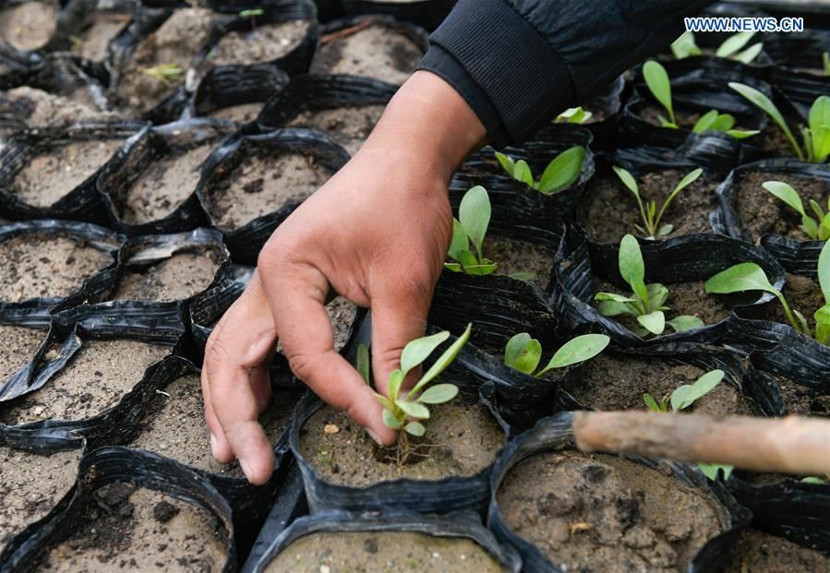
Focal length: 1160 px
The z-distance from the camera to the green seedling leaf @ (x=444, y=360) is 51.4 centimeters.
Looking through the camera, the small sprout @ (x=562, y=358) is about 58.7 centimeters away.
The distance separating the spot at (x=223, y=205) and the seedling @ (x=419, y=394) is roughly 27.1 centimeters.
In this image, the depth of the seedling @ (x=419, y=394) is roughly 56.5 centimeters.
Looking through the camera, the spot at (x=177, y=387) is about 65.1 centimeters away.
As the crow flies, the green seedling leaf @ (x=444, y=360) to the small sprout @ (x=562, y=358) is 9.5 centimeters.
